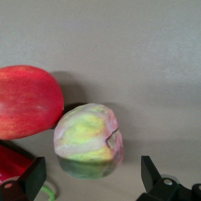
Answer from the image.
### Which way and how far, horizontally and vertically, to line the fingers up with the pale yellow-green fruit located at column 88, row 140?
0.1 inches left and 1.3 inches up

